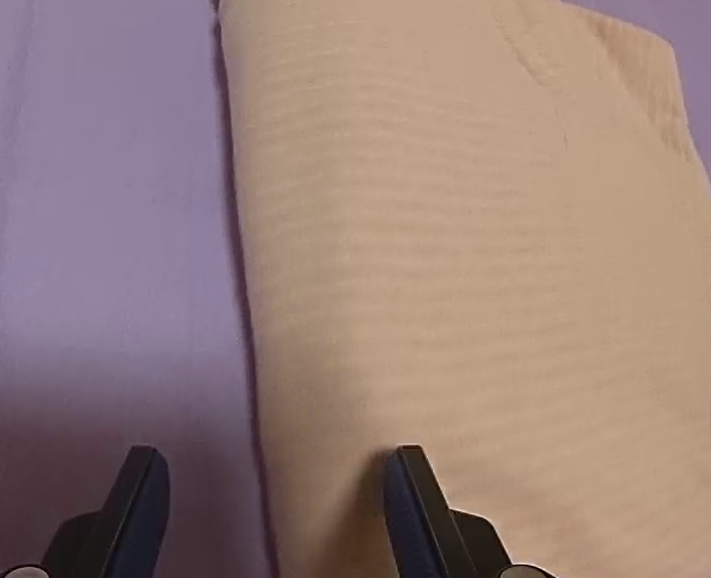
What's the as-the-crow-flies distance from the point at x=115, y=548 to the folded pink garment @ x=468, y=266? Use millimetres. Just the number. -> 106
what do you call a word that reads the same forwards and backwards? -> a palindrome
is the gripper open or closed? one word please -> open
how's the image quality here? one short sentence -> the image is a bit soft and blurry, with fairly dim lighting.
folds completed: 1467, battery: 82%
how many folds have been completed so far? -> 1467 folds
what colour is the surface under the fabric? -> purple
